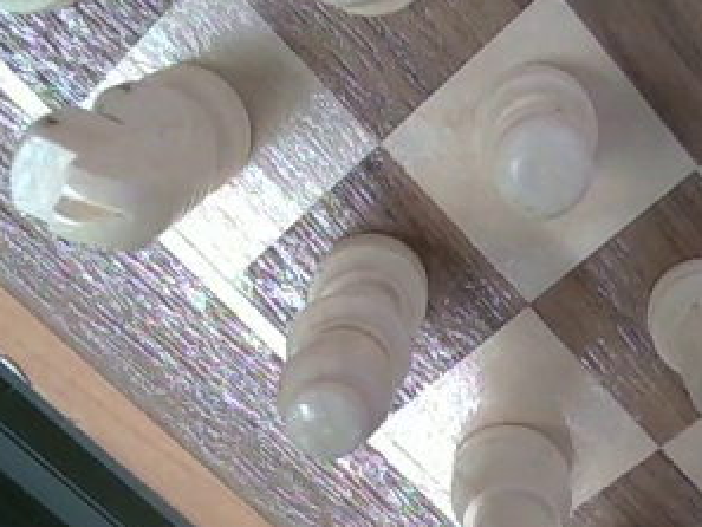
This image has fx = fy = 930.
Question: What is the distance between the camera and pixel x=547, y=242 (inches)?
Answer: 5.0 in

Question: What is the distance between the camera and pixel x=549, y=388 (inches)?
Answer: 5.3 in

Question: What is the distance between the camera and pixel x=540, y=183 (inches)?
Answer: 3.8 in

Question: What is the distance between the camera and pixel x=426, y=495 (inches)?
Answer: 5.6 in

Question: What is the distance between the camera and pixel x=39, y=499 (inches)?
Answer: 8.2 in

Question: What is the distance between the camera and pixel x=573, y=504 (inches)?
Answer: 5.5 in

Question: How far does pixel x=540, y=183 sit from pixel x=573, y=504 (inches)?
Answer: 2.5 in

